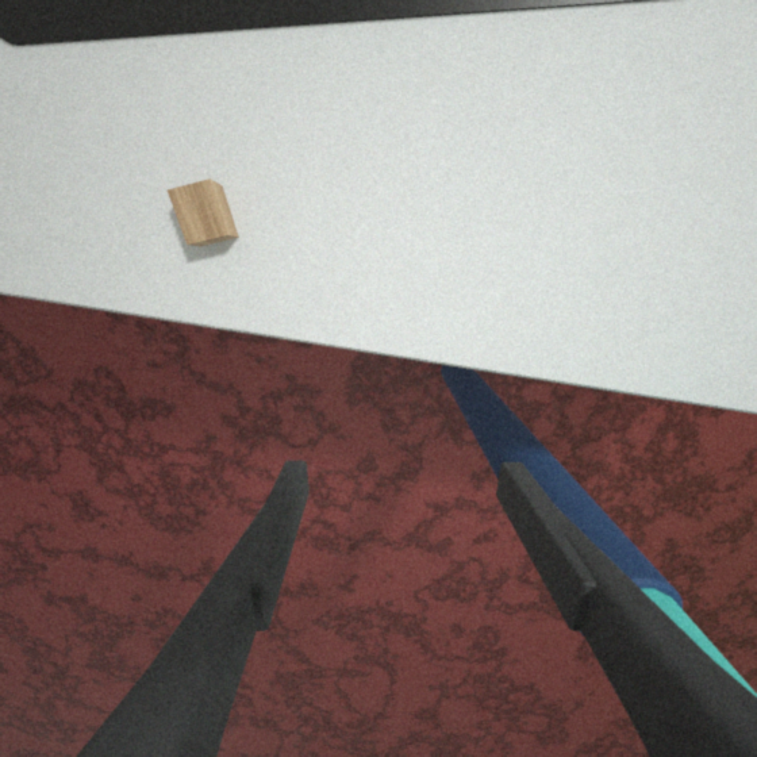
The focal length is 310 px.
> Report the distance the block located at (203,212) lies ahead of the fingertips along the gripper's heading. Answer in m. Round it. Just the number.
0.12
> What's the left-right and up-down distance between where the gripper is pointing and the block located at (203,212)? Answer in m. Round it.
0.11 to the left / 0.10 up
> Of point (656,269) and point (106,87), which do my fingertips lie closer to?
point (656,269)
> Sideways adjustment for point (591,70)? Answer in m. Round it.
0.11 to the right
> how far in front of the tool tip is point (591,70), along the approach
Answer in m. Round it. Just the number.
0.13
